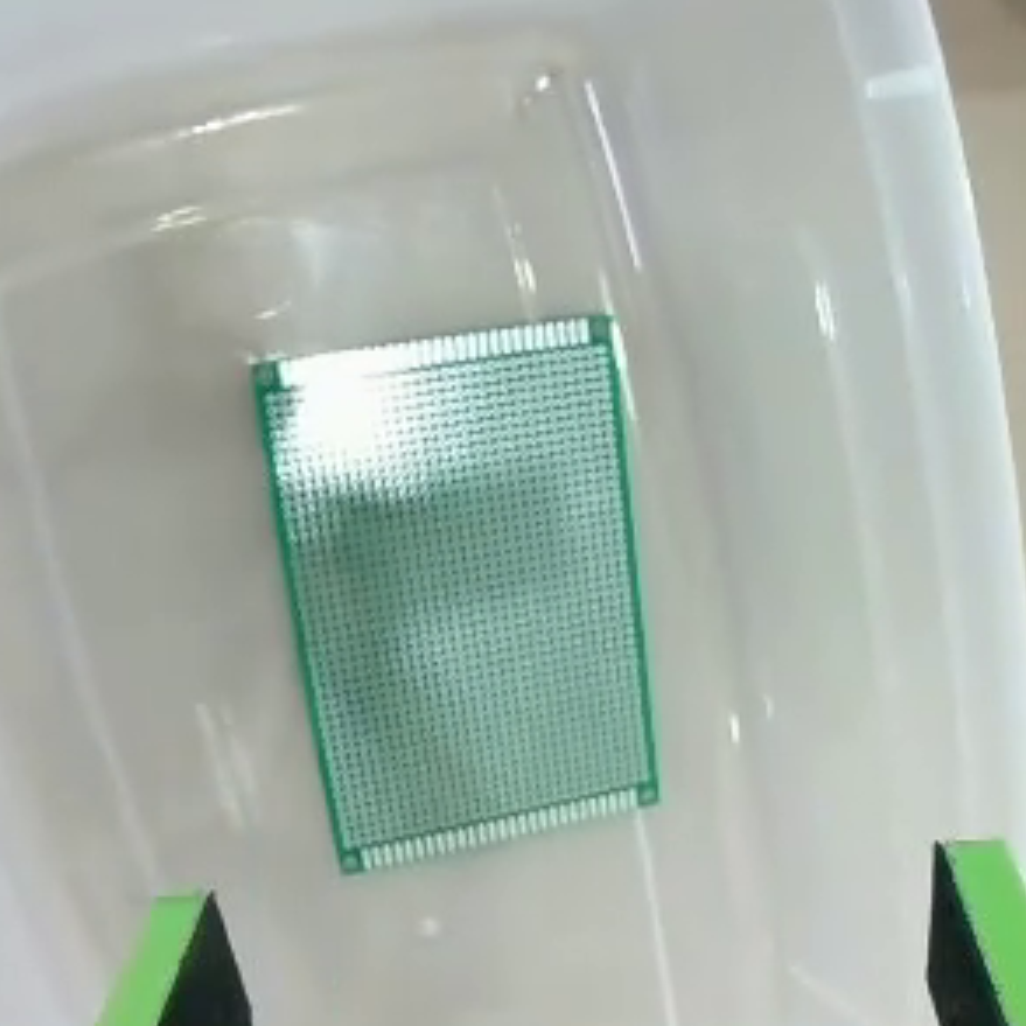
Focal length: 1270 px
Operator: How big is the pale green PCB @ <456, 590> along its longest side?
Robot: roughly 0.122 m
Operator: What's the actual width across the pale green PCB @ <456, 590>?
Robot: roughly 0.082 m
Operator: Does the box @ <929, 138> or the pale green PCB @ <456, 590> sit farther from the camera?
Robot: the pale green PCB
